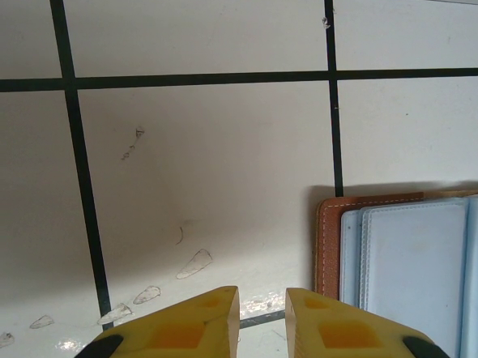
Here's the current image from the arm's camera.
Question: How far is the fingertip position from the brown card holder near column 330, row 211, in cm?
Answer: 5.3

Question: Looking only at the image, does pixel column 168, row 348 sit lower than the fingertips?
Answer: yes

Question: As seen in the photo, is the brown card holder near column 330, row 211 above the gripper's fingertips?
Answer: yes

